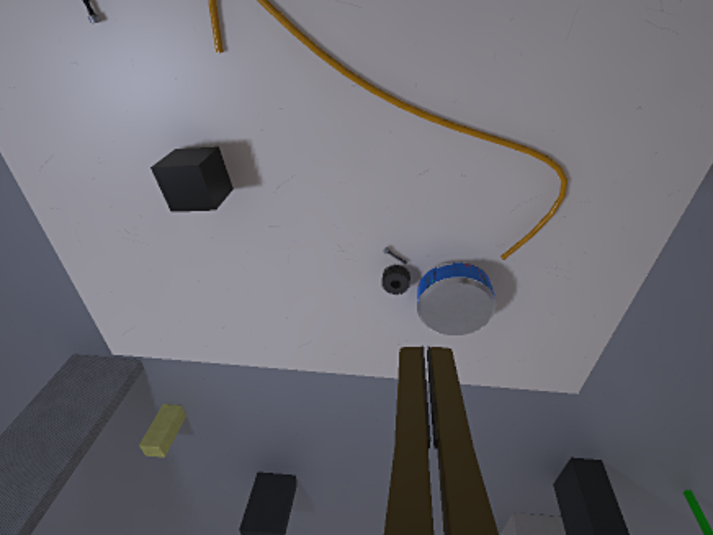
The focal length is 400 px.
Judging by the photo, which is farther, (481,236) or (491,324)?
(491,324)

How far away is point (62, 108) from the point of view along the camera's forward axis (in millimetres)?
380

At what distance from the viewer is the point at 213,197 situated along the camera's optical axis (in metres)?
0.37

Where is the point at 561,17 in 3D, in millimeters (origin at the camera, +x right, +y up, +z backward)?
(153, 183, -280)

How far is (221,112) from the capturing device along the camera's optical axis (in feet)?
1.18

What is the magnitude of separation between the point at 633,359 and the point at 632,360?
0.01 m

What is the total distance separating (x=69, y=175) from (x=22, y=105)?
0.220ft

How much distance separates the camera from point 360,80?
323 millimetres

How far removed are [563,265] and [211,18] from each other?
39.1cm

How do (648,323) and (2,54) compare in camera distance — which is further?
(648,323)

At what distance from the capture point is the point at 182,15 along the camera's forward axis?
32.0 cm

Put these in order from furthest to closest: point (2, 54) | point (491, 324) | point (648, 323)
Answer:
point (648, 323)
point (491, 324)
point (2, 54)

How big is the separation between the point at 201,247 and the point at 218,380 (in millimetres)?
1938

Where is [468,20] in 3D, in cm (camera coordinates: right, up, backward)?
(8.6, 18.4, -29.1)

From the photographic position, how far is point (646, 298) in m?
1.52

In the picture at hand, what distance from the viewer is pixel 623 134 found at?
1.052ft

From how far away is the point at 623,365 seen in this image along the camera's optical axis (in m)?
1.76
